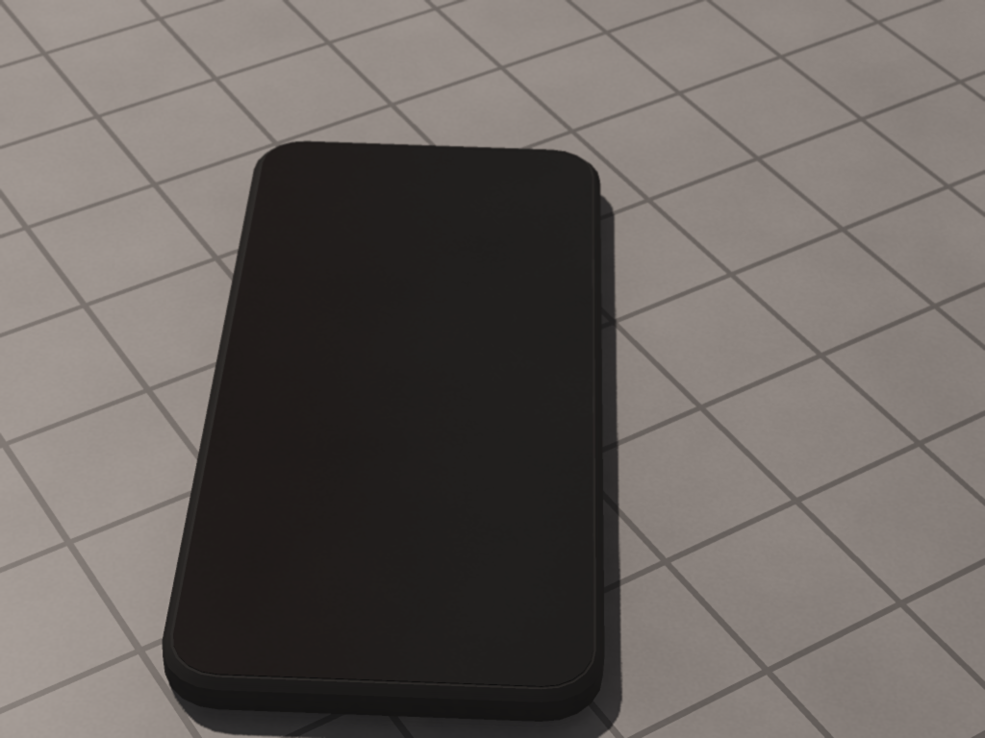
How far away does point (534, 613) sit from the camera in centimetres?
36.4

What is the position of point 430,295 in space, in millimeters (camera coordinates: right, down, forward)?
(-12, -15, 427)

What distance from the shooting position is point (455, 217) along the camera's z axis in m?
0.446

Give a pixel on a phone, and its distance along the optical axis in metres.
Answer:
[402,442], 0.395 metres

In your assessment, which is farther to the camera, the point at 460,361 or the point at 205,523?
the point at 460,361

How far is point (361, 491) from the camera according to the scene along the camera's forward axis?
1.263 ft

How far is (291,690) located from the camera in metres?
0.352

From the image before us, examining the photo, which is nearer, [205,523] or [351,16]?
[205,523]

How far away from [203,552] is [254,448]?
2.7cm

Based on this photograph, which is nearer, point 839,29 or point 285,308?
point 285,308

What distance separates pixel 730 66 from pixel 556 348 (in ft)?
0.393

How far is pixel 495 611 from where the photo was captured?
364 mm

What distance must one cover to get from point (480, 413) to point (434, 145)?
8.6cm

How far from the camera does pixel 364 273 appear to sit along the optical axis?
431mm

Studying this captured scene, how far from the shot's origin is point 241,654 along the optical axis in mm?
356

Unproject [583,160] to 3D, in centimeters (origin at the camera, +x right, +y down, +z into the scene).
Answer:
(2.0, -4.5, 46.1)

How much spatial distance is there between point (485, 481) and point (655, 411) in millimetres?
44

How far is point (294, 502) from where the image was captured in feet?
1.256
